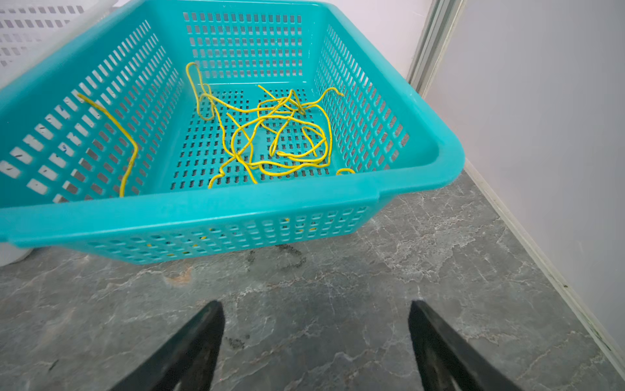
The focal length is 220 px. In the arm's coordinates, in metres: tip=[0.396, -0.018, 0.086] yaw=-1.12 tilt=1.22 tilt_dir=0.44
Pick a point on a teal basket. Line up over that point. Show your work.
Teal basket: pixel (283, 46)
Going straight down, the gripper lands at: (310, 347)
Error right in the image ≈ -0.046 m
Error up in the image ≈ 0.358 m
Image right, in the arm's axes = (cos(yaw), sin(yaw)) = (cos(-1.12), sin(-1.12)) = (0.436, -0.900)
Image up, in the arm's axes = (-sin(yaw), cos(yaw)) = (0.900, 0.436)
Move = error right × image right + error up × image up = -0.046 × (0.436, -0.900) + 0.358 × (0.900, 0.436) = (0.302, 0.197) m
New position = tip + move = (0.396, -0.018) + (0.302, 0.197) = (0.698, 0.179) m
Length of the move = √(0.302² + 0.197²) = 0.361 m
Lined up before moving (within 0.02 m)? 0.361 ≥ 0.02, so no
